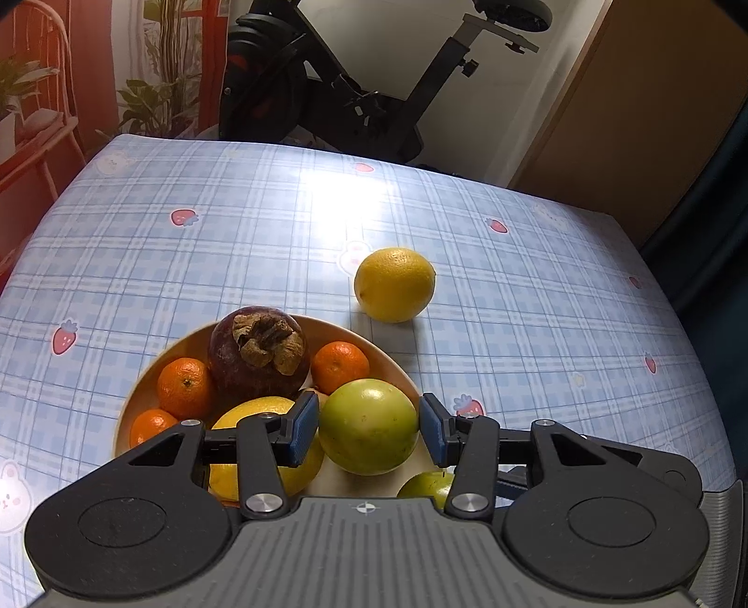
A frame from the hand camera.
| breadth of the lemon at (393, 284) | 5.9 cm |
| camera-to-lemon at (393, 284) distance | 23.8 cm |
| true distance the lemon at (393, 284) to the large green fruit at (367, 421) | 12.0 cm |
